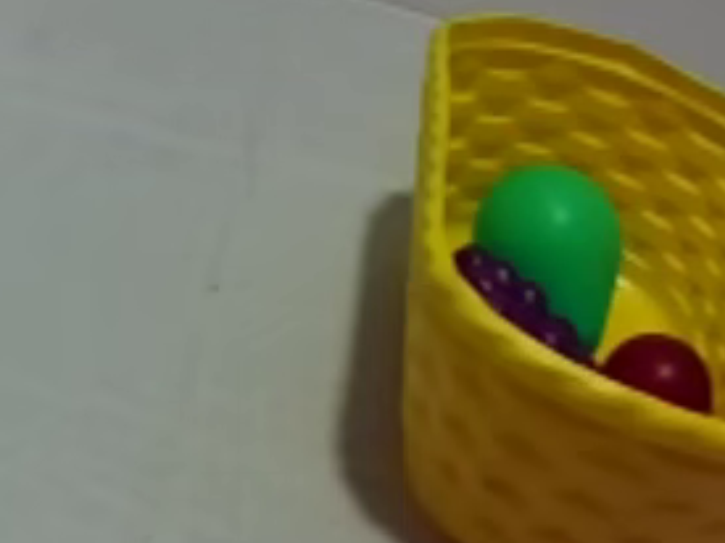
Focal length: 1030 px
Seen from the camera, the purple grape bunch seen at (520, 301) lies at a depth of 13.2 in.
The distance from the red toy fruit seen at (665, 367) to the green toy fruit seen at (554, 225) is 2.8 in.
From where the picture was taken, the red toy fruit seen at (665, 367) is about 14.3 in away.
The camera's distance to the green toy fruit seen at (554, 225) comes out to 15.3 in.
